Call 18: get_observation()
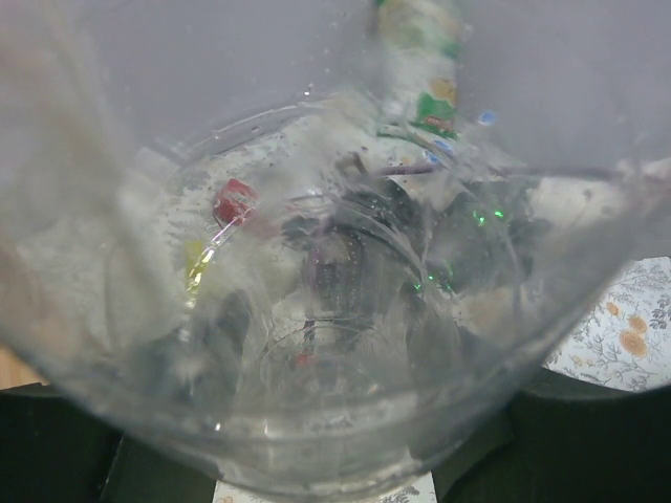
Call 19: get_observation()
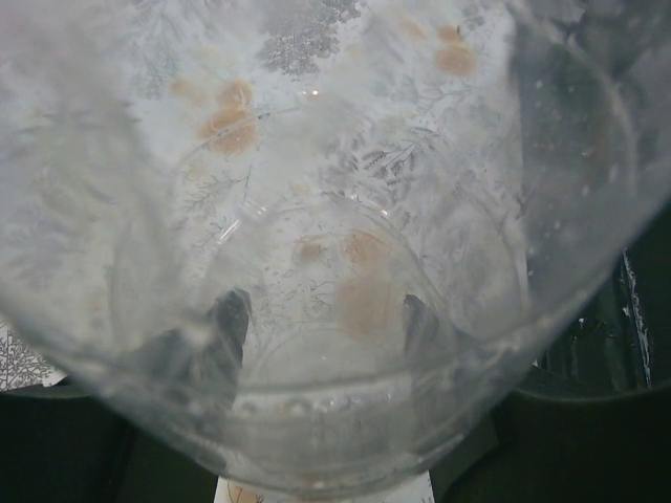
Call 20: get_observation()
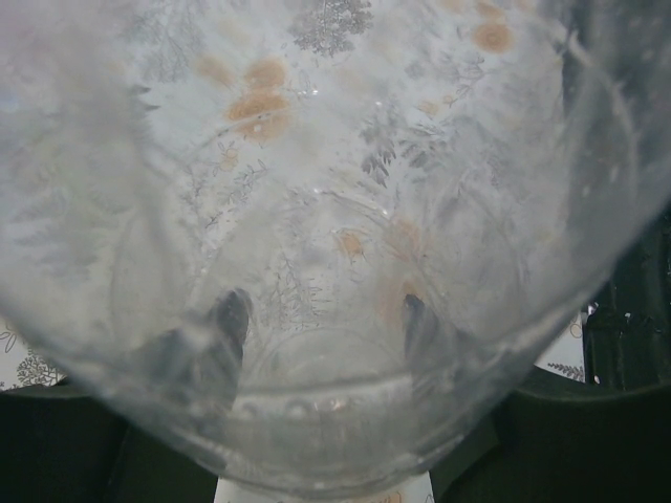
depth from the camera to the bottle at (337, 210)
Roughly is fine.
0.27 m

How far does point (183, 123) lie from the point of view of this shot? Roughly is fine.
0.29 m

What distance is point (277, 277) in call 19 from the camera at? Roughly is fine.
0.26 m

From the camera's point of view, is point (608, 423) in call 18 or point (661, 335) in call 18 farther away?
Point (661, 335) in call 18

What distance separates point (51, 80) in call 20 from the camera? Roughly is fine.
0.29 m

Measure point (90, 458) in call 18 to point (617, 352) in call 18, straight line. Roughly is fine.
0.70 m

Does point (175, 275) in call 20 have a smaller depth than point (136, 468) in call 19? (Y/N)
N

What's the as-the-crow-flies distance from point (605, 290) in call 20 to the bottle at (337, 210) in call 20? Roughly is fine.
0.18 m

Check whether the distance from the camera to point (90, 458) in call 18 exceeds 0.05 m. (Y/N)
N

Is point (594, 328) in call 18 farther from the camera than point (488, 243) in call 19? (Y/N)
Y

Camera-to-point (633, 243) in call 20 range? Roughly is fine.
0.29 m

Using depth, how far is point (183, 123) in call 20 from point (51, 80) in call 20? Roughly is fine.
0.10 m

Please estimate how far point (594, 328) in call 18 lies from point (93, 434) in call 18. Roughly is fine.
0.69 m

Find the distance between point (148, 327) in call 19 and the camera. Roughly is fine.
0.23 m

